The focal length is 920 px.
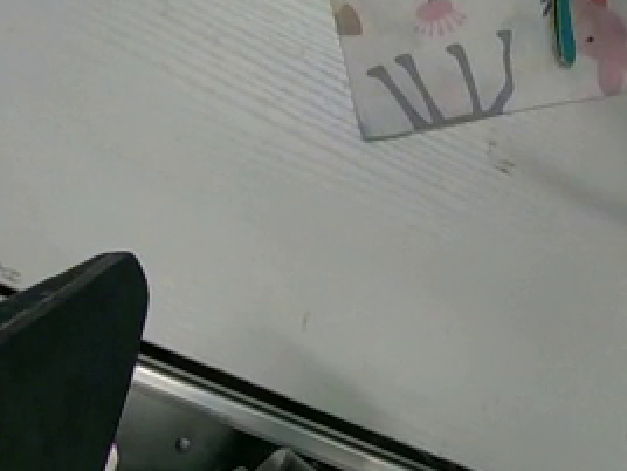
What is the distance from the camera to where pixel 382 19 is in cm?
42.7

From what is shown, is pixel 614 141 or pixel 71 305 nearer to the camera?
pixel 71 305

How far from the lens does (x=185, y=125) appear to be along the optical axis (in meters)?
0.428

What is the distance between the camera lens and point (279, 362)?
0.431 m

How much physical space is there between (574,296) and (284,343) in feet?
0.458

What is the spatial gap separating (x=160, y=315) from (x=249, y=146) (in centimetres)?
8.6

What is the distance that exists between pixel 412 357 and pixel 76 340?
12.44 inches

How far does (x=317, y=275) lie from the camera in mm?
431

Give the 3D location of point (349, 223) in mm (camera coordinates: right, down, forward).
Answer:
(18, -6, 431)

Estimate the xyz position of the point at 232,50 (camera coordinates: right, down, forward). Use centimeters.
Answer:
(-3.7, -8.6, 42.8)

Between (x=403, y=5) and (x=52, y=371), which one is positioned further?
(x=403, y=5)

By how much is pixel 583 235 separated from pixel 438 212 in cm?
7.2

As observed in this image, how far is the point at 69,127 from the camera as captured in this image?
1.403ft

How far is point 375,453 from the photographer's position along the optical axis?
0.436 m

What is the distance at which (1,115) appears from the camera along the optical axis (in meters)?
0.427

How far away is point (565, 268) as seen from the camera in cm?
43.3

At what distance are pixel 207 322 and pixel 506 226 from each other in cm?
14.6

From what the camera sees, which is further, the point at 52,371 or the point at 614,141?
the point at 614,141

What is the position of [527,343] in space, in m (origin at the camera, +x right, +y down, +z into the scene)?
(0.103, 0.052, 0.433)

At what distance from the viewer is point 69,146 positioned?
0.428m

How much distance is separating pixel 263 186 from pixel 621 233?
0.174 metres
